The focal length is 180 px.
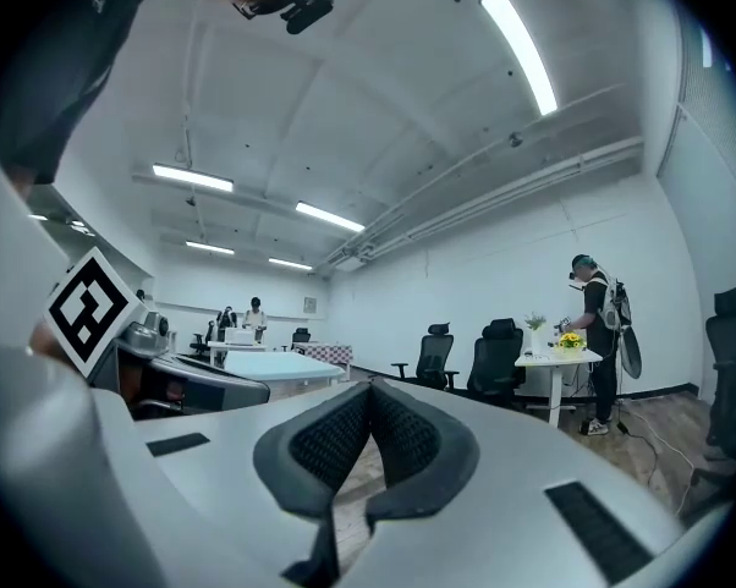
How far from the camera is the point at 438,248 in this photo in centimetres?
322.2

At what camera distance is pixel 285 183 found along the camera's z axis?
2897 mm

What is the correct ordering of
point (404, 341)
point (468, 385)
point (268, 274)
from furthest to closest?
point (268, 274) → point (404, 341) → point (468, 385)

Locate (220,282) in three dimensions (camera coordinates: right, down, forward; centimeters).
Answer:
(-407.5, -28.3, 436.3)

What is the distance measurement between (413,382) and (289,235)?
427.8cm

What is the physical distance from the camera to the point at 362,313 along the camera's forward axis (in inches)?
186.83

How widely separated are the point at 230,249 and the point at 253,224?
2.836 ft

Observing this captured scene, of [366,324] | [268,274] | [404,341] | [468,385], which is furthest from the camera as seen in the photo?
[268,274]

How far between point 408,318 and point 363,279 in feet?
6.09

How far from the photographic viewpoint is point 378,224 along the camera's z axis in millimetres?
3748

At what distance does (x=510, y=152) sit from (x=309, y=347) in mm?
4482

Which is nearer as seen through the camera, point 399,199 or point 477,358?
point 477,358

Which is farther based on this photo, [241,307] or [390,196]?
[241,307]

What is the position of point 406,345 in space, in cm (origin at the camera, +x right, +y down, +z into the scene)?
(74.5, 100.3, 348.9)

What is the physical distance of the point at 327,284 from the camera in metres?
6.32

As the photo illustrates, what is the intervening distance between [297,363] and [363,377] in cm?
267.9

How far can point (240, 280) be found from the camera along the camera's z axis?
4.70 m

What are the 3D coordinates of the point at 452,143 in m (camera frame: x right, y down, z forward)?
(1.251, -2.236, 2.127)

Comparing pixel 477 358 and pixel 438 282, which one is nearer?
pixel 477 358

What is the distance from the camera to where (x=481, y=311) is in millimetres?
2450

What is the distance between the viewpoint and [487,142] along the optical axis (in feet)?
6.39

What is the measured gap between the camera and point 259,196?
3.05m

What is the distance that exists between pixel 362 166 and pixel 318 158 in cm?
72.1
